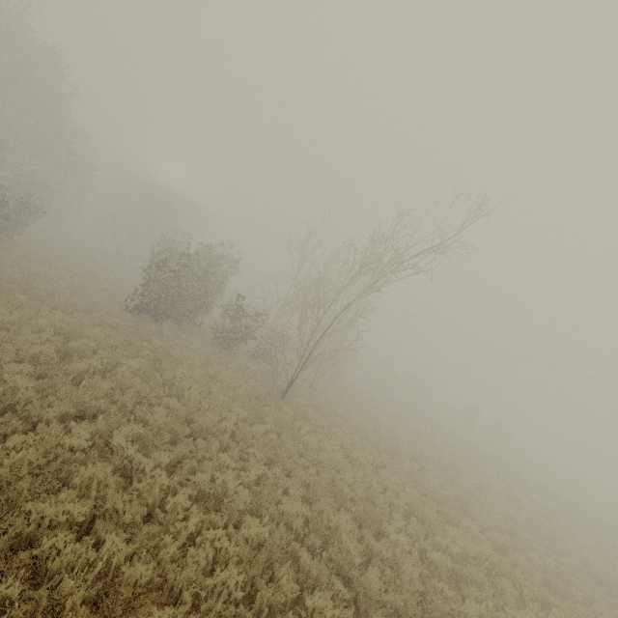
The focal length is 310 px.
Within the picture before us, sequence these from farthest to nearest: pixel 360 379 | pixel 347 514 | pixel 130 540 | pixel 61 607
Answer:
pixel 360 379
pixel 347 514
pixel 130 540
pixel 61 607

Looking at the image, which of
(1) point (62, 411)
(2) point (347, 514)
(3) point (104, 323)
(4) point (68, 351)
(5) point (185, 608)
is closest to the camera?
(5) point (185, 608)

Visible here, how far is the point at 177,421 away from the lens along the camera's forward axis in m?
9.10

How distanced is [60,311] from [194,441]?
30.7ft

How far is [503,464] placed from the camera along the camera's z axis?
24375mm

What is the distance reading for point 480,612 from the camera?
6.76 m

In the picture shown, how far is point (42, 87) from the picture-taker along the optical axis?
25422 mm

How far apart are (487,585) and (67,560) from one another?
30.2 feet

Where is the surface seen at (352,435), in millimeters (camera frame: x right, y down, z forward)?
(2112, 6103, 14852)

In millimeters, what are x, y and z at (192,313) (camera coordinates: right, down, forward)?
(-7990, 298, 21219)

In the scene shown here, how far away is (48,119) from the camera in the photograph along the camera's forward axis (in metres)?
28.8

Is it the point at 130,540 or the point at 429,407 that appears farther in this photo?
the point at 429,407

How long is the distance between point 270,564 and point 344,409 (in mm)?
13419

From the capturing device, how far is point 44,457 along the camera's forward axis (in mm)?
5535

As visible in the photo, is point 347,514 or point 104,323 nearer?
point 347,514

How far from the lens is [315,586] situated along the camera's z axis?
5.75 m

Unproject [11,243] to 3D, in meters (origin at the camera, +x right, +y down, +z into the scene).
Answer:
(-21.03, -4.60, 21.81)

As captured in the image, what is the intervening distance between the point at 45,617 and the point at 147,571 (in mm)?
1127

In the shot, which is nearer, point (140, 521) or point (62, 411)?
point (140, 521)

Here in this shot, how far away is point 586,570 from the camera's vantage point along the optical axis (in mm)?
11680

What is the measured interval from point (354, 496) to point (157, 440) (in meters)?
6.03

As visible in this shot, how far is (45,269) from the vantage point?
65.0 ft
